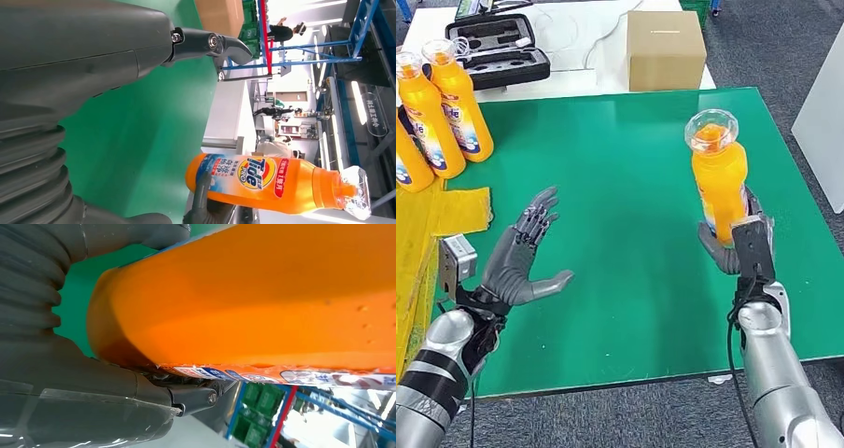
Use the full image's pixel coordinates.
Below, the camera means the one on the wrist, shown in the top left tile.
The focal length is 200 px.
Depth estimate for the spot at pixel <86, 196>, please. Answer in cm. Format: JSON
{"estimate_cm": 34.5}
